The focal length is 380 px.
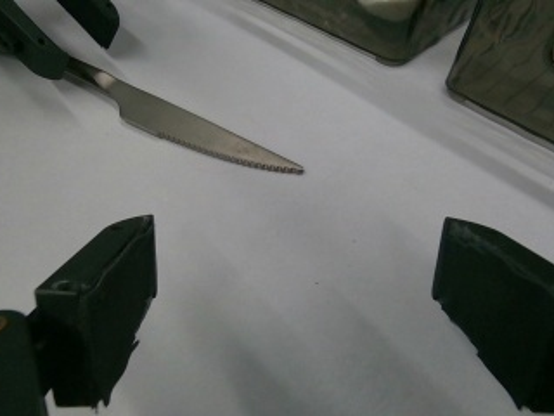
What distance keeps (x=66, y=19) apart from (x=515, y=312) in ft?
0.986

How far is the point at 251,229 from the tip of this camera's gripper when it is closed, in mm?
36

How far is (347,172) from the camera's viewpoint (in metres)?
0.163

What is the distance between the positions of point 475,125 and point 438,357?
0.365ft

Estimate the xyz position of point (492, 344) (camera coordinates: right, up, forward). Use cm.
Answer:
(4.3, -2.7, 7.8)

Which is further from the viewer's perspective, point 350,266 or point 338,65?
point 338,65

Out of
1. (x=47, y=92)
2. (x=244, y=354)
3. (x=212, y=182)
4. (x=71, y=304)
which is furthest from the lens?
(x=47, y=92)

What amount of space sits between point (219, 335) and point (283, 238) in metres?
0.043

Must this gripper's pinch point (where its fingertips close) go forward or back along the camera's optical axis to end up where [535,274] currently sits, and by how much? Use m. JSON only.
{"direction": "back", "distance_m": 0.044}

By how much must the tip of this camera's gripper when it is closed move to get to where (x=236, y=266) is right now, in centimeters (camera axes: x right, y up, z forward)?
(-1.8, -1.5, 2.5)

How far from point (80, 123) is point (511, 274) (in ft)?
0.631

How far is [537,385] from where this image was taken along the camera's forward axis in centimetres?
6.7

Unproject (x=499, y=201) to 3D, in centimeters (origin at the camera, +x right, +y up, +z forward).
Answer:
(8.7, 0.2, 15.2)

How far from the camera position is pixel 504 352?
74 millimetres

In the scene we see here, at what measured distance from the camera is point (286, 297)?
0.130m

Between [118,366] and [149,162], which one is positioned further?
[149,162]

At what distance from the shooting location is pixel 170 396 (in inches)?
4.40

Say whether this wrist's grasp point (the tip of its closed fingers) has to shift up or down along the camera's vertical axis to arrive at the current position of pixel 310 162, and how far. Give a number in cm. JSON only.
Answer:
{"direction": "up", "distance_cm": 2.7}

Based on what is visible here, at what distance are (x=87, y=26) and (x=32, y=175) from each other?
0.096 meters

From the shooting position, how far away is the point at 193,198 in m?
0.156

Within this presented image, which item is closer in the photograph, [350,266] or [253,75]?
[350,266]

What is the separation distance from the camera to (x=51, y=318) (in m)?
0.060

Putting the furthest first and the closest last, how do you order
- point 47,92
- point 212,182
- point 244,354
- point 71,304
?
1. point 47,92
2. point 212,182
3. point 244,354
4. point 71,304

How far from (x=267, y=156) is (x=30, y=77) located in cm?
15.6

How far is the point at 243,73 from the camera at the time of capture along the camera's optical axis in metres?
0.206

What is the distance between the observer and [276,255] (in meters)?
0.139

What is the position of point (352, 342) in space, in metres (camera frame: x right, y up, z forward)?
(0.024, -0.043, 0.121)
